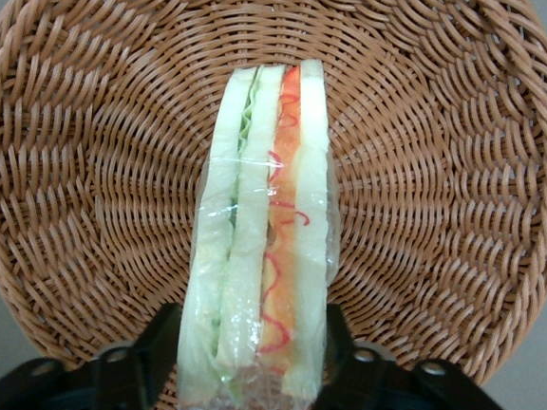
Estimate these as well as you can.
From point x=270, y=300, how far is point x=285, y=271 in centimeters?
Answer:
1.1 cm
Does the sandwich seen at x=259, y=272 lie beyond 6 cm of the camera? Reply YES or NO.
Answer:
YES
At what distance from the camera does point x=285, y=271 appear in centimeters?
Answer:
12.8 cm
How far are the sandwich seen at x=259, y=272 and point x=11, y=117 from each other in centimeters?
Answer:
15.2 cm
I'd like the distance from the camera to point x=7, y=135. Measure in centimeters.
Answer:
18.5 cm
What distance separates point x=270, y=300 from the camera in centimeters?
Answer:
12.4 cm
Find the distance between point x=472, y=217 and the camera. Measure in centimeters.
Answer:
20.1 cm
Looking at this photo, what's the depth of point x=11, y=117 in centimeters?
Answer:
18.4 cm
